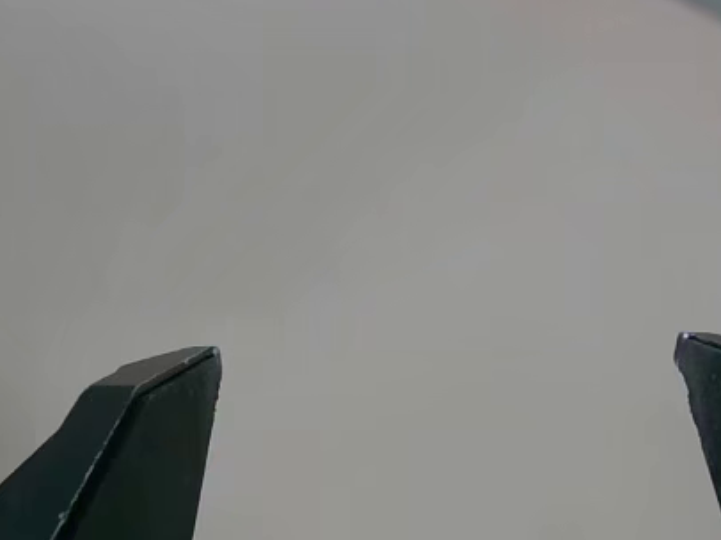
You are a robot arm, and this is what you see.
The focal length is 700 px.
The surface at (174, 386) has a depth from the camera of 8.4 cm.
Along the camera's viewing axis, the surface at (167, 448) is 8.1 cm out.
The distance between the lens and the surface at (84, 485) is 6.4 cm.
